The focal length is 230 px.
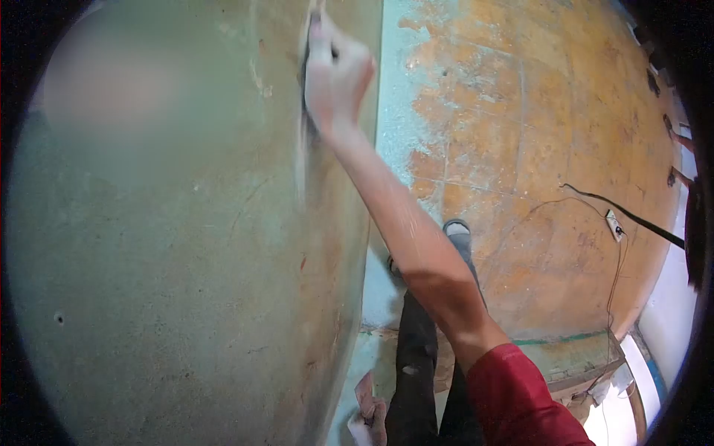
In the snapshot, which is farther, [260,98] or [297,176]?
[297,176]

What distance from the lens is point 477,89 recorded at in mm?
644

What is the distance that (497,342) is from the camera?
180mm

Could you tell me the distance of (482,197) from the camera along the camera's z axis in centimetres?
80.5

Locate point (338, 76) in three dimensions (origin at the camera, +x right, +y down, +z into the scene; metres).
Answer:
(-0.014, -0.144, 0.172)

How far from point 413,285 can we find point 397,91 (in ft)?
2.45

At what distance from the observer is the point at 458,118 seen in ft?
2.33

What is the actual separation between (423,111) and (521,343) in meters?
1.38

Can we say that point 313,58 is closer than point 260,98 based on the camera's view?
No

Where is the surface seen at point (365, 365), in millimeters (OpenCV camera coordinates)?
(50, 595, 916)

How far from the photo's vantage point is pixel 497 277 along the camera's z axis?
0.92m

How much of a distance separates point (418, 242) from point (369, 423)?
0.34 meters

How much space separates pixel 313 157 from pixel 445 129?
692mm

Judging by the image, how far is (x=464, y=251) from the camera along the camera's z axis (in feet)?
2.62

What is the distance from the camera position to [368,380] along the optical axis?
0.31m

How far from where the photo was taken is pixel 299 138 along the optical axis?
20.8 centimetres

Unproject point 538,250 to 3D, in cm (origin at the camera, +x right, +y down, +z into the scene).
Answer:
(88.4, 7.8, 83.8)

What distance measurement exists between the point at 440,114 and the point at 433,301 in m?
0.74

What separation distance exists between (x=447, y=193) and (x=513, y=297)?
0.68m

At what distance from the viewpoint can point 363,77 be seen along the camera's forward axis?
0.18 m
